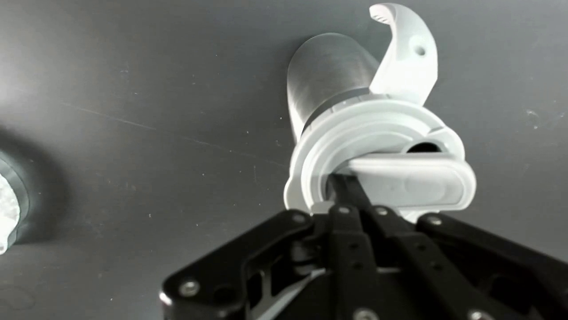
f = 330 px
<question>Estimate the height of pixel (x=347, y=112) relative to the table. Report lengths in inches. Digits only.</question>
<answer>9.0</answer>
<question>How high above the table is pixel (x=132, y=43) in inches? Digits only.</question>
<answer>0.0</answer>
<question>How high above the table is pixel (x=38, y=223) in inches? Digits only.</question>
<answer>0.0</answer>
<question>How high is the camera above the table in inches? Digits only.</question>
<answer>15.4</answer>
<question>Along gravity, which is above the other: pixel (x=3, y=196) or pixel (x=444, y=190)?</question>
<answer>pixel (x=444, y=190)</answer>
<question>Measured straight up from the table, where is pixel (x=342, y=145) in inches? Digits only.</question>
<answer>9.1</answer>
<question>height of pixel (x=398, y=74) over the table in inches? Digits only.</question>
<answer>8.7</answer>
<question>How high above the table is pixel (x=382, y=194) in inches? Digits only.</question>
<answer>9.5</answer>
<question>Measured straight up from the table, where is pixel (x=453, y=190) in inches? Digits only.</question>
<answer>9.6</answer>
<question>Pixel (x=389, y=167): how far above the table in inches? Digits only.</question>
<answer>9.5</answer>
